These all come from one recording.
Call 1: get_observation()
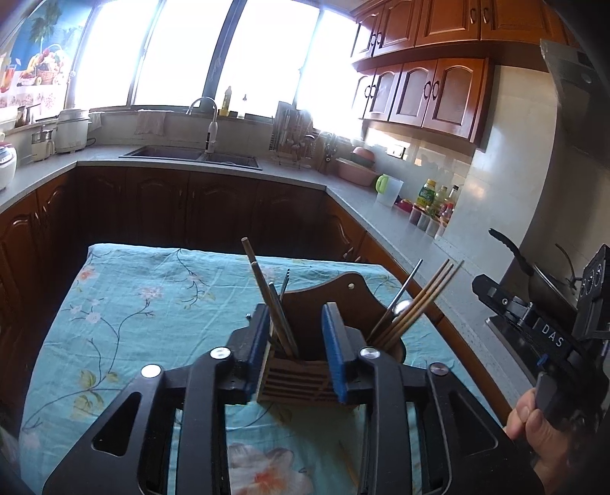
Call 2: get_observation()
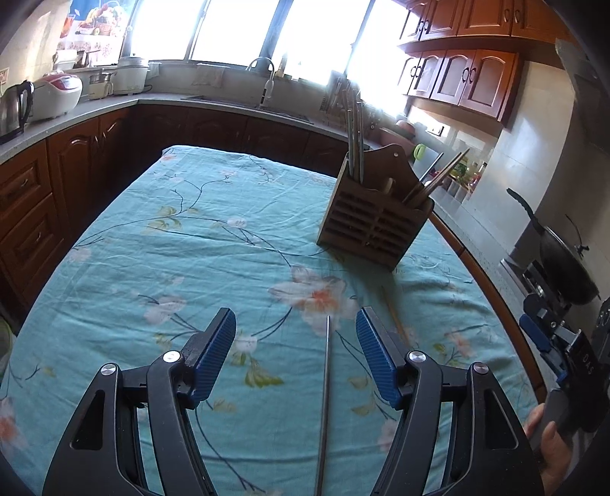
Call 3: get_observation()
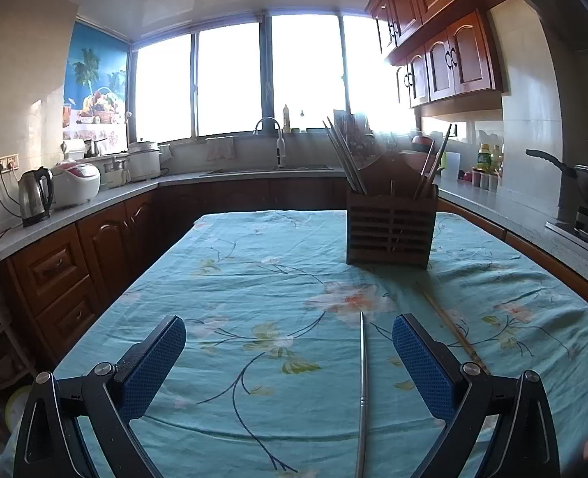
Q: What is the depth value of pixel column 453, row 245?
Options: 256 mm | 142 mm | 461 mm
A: 461 mm
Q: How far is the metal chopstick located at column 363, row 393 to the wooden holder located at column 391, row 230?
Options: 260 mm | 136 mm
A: 260 mm
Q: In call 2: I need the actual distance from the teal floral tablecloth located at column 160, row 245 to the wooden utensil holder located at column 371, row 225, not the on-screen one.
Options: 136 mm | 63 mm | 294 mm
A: 294 mm
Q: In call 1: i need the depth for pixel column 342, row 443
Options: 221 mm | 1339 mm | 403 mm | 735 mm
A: 221 mm
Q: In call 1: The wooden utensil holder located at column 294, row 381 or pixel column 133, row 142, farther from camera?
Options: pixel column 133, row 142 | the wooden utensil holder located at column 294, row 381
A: pixel column 133, row 142
